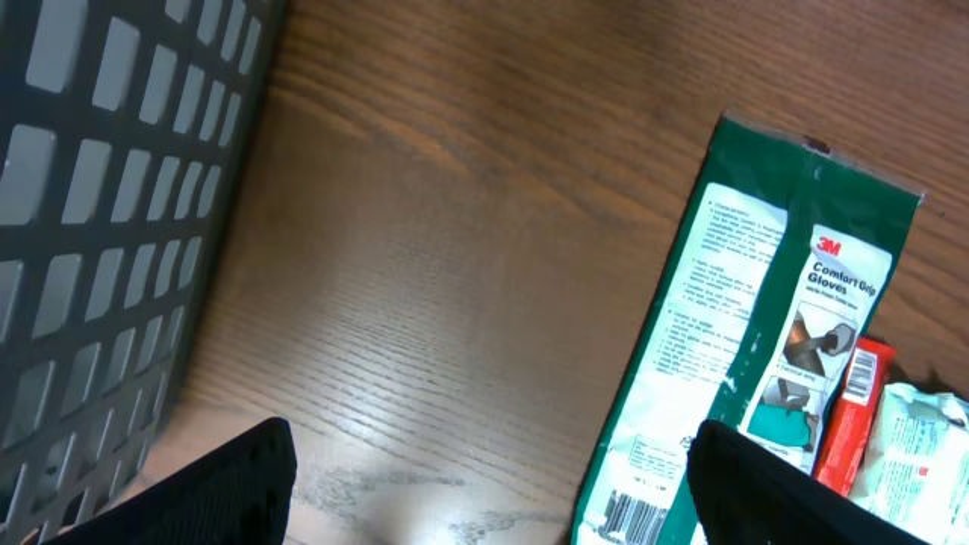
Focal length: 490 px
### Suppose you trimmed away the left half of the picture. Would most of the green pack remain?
yes

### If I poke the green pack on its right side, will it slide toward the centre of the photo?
yes

